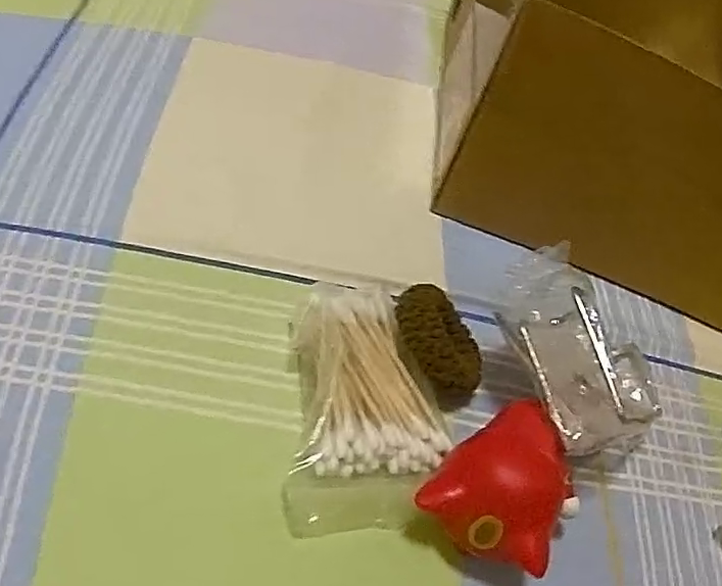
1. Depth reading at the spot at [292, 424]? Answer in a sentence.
The depth of the spot at [292, 424] is 27.6 cm.
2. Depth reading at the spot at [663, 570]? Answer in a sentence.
The depth of the spot at [663, 570] is 28.6 cm.
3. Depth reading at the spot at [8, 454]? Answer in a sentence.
The depth of the spot at [8, 454] is 23.2 cm.
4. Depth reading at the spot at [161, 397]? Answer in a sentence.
The depth of the spot at [161, 397] is 26.6 cm.
